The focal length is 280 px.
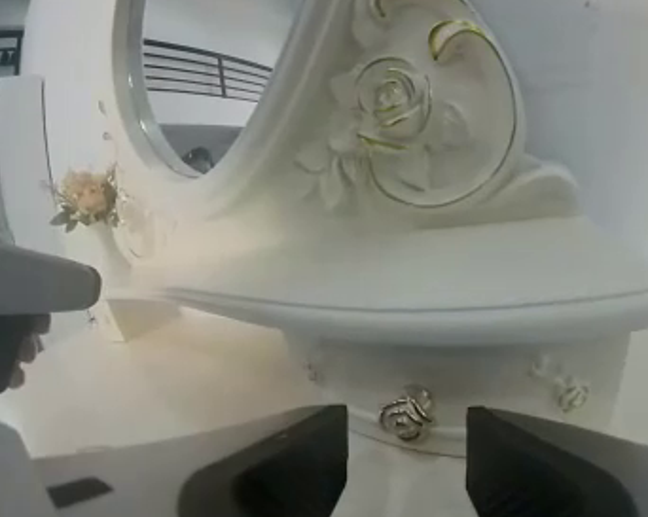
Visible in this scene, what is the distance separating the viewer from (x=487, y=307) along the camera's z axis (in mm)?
74

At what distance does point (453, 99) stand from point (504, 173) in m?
0.062

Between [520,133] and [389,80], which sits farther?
[389,80]

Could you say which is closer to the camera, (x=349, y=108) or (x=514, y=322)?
(x=514, y=322)

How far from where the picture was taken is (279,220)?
11.87 inches

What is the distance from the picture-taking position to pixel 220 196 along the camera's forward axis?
12.67 inches

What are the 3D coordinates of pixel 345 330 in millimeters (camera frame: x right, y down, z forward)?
(7, 26, 103)

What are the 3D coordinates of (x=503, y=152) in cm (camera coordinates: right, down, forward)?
(11.2, -7.2, 15.5)

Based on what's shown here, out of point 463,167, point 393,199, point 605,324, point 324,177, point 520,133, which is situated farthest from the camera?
point 324,177

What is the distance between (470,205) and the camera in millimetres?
181

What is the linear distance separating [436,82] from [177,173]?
0.377 m

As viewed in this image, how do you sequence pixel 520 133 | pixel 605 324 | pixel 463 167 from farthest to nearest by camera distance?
pixel 463 167
pixel 520 133
pixel 605 324

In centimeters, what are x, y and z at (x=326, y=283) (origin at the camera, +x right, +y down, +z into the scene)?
(0.1, 1.2, 14.5)

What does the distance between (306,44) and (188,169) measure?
276 mm

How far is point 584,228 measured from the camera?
0.126 m

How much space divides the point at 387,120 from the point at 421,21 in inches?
3.13

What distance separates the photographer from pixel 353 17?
0.610ft

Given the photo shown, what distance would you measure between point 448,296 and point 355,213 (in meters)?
0.165

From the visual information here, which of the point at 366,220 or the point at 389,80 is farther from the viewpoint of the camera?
the point at 366,220

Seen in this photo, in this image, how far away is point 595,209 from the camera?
15.2 cm

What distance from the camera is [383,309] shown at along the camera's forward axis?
9.4 centimetres

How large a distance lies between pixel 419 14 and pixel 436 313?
20.9cm

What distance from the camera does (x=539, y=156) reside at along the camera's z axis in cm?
16.5
